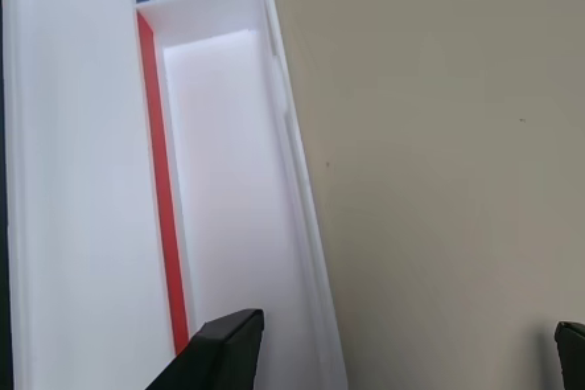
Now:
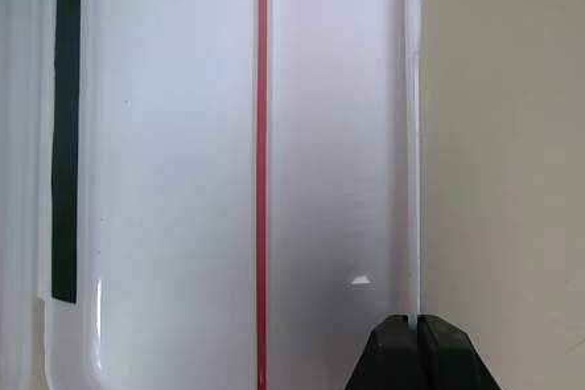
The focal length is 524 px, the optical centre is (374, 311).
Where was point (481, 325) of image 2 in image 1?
out of view
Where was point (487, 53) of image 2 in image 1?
out of view
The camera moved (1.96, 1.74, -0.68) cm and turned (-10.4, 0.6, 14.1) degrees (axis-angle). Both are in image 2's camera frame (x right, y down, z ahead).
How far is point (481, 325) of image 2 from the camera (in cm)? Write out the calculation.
Match in image 1: out of view, so can't triangulate
Depth ≈ 13.6 cm
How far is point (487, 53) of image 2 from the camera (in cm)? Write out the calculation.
Match in image 1: out of view, so can't triangulate
Depth ≈ 14.0 cm
